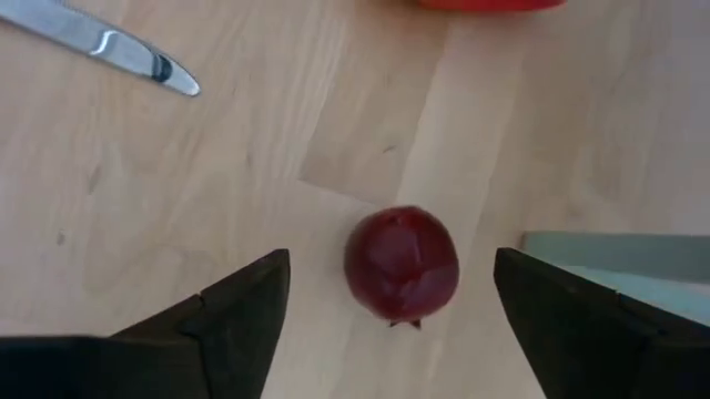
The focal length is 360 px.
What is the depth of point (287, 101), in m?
0.174
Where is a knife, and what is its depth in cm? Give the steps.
Pixel: (82, 26)
Opposite edges: (95, 58), (109, 24)
Span in the image = √((109 − 95)² + (58 − 24)²) = 37 px
Real span ≈ 1.7 cm
Depth = focal length × real span ÷ span in the image = 360 × 1.7 ÷ 37 = 16.5 cm
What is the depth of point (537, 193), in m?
0.203
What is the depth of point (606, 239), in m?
0.140
